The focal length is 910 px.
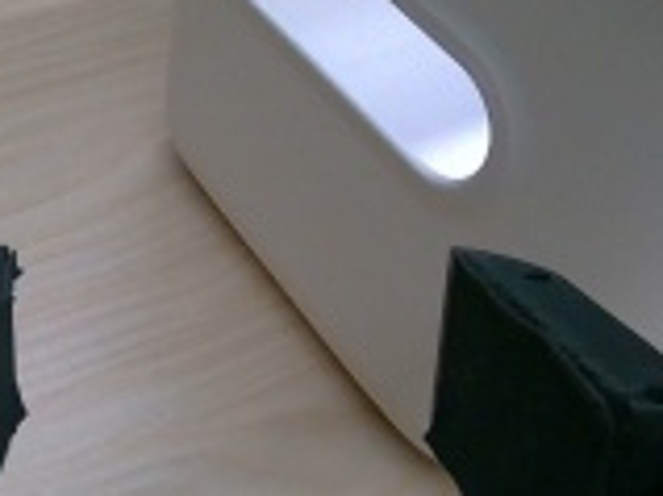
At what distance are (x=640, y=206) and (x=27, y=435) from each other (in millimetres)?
151

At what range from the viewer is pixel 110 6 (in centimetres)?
34.0

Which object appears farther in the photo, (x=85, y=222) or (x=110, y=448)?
(x=85, y=222)

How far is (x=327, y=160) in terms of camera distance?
21.2 centimetres

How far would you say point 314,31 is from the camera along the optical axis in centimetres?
32.1

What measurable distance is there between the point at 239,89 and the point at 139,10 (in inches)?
5.02

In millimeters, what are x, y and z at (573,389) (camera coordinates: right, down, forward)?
(20, 12, 82)

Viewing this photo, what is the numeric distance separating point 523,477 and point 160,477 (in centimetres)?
15.0

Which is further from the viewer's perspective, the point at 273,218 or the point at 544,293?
the point at 273,218

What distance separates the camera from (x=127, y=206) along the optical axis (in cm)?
27.7

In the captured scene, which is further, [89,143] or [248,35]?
[89,143]

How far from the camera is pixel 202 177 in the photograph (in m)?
0.274

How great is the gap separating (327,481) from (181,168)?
0.373 ft

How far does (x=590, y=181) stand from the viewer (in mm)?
160

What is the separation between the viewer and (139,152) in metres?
0.293

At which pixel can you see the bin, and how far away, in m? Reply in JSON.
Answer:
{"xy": [606, 89], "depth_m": 0.149}

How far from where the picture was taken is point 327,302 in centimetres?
23.9

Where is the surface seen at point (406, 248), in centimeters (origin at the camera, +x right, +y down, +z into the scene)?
(1.5, 0.0, 20.1)
